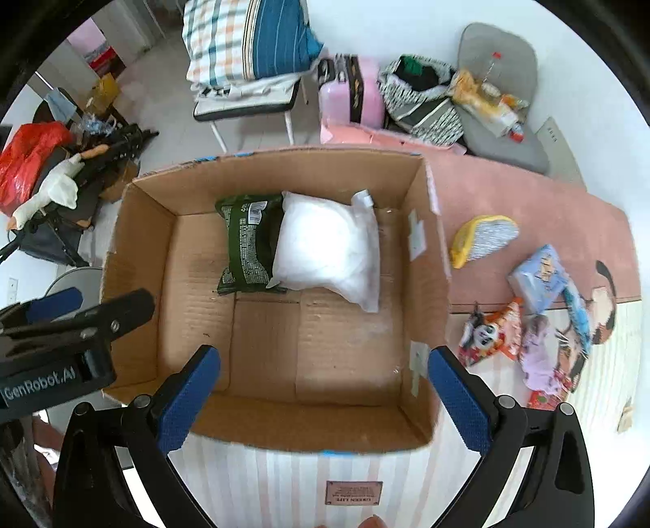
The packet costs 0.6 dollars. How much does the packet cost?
The packet costs 0.6 dollars.

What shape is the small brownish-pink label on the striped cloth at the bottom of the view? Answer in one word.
Rectangular

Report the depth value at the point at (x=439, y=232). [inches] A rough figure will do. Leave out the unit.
7

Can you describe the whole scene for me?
An open brown box sits on a cloth-covered table, with a green packet and a white bag inside it. Several colourful packets and a yellow and grey item lie to its right, and chairs with things piled on them stand behind the table. Black gripper arms with blue pads reach in from the lower left and right.

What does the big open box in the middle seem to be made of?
It seems to be made of cardboard.

